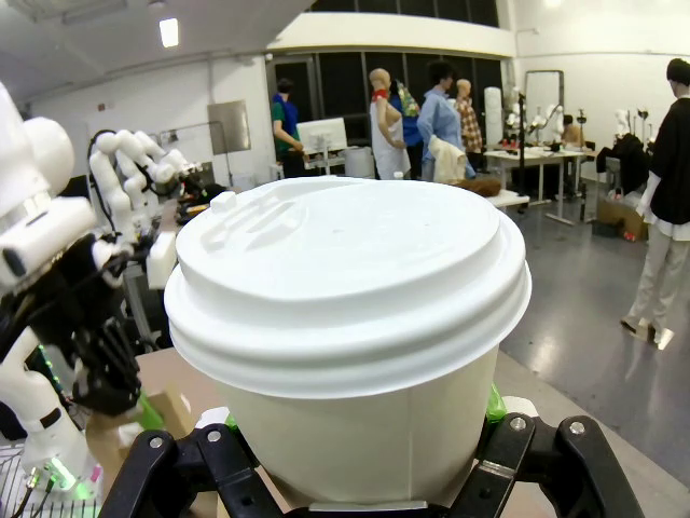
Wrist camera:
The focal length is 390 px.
Query: Need depth of the spot at pixel x=270, y=42 from the camera. Report lengths in feet. Just the number.
Result: 17.1
Query: Distance of the spot at pixel x=568, y=67 from the lens in feet? Just the number.
Result: 18.8
Query: How much distance separates the camera from the spot at pixel x=64, y=66 in feet? Just the number.
Result: 11.3
Query: Tell me how far into the scene the spot at pixel x=635, y=267 sits, measured from the camera. Report lengths in feet. Just the number.
Result: 9.8
Query: What's the camera's distance to the spot at pixel x=325, y=105 in feet? Just the number.
Result: 19.9
Query: Tell which is farther away: the spot at pixel x=279, y=29 or the spot at pixel x=579, y=312.
Result: spot at pixel x=279, y=29
